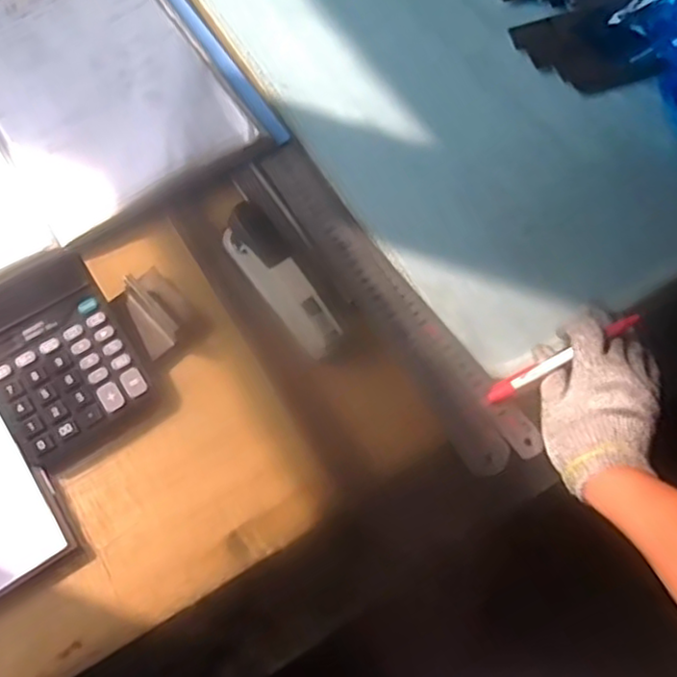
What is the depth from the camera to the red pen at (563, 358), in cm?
58.3
